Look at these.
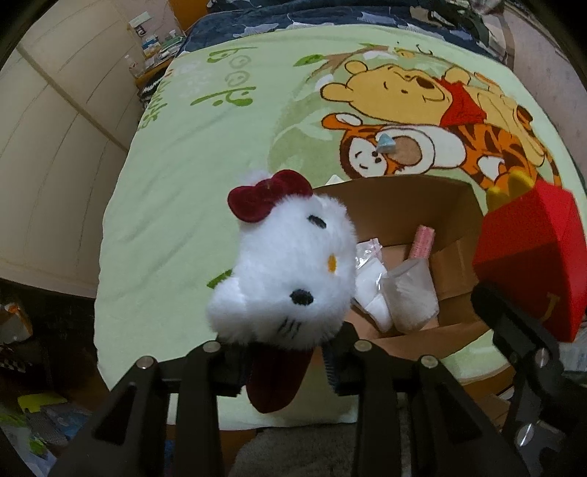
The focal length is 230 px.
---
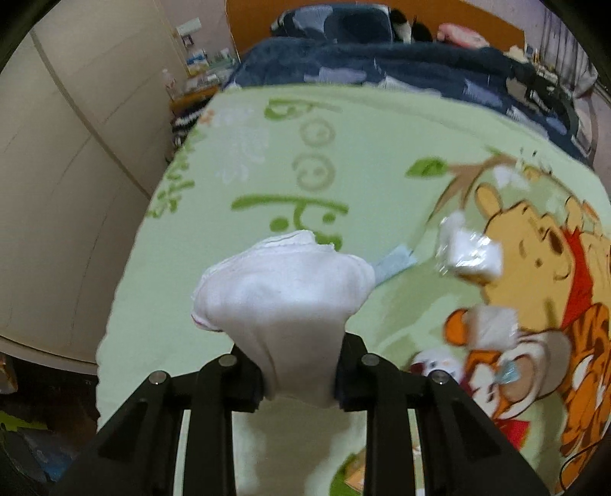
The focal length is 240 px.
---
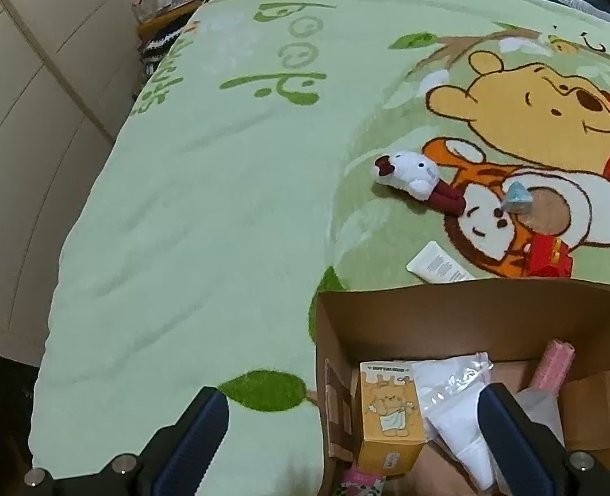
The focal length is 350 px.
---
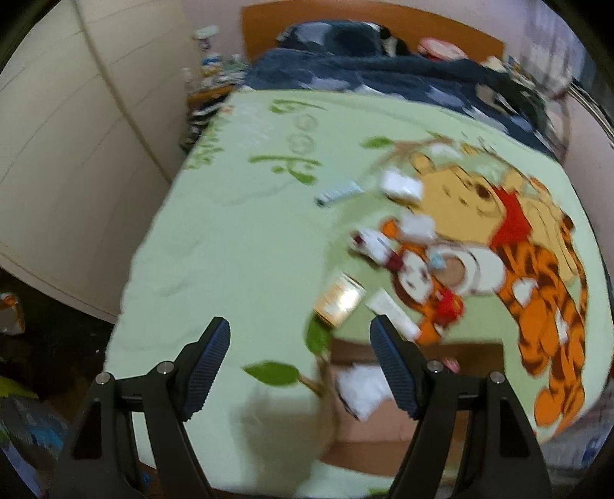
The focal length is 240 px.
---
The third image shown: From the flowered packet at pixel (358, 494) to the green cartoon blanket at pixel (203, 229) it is 348 mm.
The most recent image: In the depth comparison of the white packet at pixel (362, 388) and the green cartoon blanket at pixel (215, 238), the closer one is the white packet.
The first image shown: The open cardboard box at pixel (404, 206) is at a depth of 238 mm.
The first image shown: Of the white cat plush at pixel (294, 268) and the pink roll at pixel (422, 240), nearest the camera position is the white cat plush.
